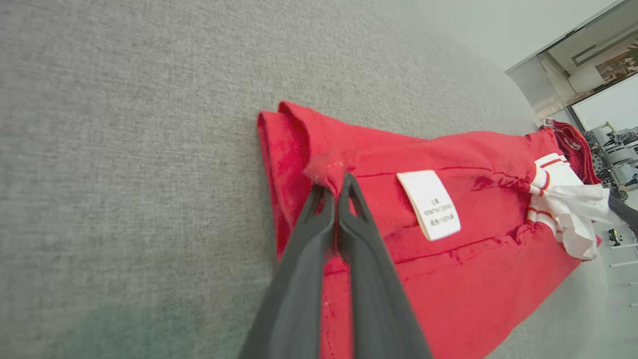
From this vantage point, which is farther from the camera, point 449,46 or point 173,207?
point 449,46

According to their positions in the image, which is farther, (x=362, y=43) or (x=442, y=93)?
(x=442, y=93)

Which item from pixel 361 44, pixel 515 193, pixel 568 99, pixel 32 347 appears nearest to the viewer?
pixel 32 347

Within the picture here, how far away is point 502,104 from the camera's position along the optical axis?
376 millimetres

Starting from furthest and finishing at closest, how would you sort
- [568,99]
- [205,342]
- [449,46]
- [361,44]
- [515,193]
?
1. [568,99]
2. [449,46]
3. [515,193]
4. [361,44]
5. [205,342]

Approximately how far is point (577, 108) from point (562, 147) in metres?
4.527

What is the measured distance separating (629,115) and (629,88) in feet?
1.090

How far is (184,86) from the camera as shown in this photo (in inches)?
4.86

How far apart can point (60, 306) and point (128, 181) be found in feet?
0.139

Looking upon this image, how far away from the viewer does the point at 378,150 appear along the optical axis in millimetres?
159

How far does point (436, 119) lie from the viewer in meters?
0.239

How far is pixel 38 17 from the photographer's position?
10.0cm

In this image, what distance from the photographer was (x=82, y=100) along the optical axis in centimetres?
10.0

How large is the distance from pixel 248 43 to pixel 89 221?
0.373ft

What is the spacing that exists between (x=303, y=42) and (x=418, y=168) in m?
0.109

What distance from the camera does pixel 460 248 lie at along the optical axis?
0.197 meters

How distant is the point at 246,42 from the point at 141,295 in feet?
0.423

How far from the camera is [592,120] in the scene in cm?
336.4

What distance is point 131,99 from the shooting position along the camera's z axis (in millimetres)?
110

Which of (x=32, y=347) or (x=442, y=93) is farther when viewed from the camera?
(x=442, y=93)

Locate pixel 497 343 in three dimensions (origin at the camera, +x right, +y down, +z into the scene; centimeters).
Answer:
(12.4, 11.4, 19.0)

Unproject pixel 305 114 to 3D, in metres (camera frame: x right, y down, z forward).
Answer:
(-0.007, -0.034, 0.143)

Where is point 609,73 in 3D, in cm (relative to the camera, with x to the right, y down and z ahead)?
(393.7, -142.7, 342.7)
